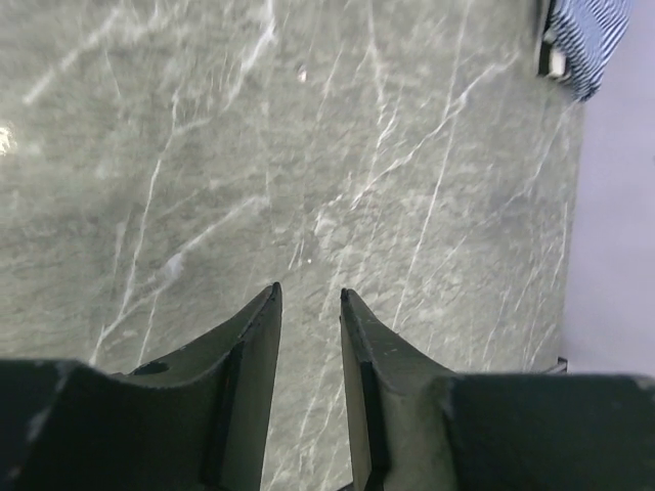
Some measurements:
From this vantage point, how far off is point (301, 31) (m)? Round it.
0.33 metres
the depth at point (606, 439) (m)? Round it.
0.03 metres
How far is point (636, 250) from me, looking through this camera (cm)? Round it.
67 centimetres
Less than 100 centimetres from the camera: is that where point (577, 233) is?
Yes
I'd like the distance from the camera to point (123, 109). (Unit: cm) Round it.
26 centimetres
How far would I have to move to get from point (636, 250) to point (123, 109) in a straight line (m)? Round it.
0.78 metres
